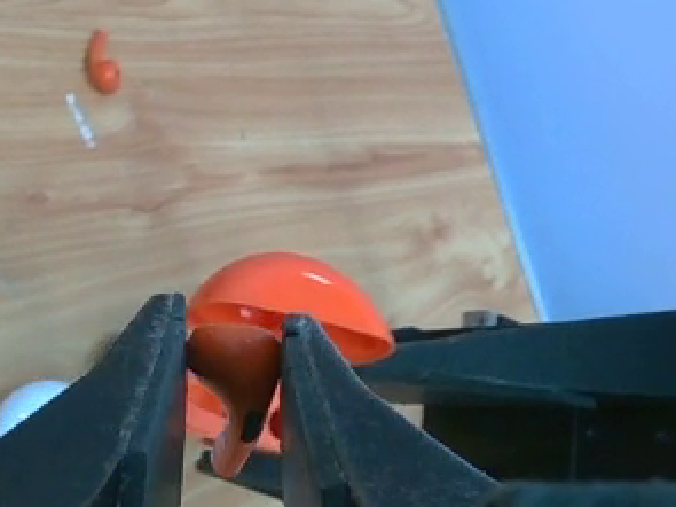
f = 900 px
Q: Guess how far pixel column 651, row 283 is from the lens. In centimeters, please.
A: 74.4 centimeters from the camera.
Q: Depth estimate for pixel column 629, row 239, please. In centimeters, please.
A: 74.9 centimeters, roughly.
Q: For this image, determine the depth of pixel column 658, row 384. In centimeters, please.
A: That's 20.7 centimeters.
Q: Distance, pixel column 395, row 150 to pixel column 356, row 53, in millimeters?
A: The distance is about 69 millimeters.
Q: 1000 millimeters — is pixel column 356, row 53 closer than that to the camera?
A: yes
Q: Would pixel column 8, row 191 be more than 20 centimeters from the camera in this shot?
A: yes
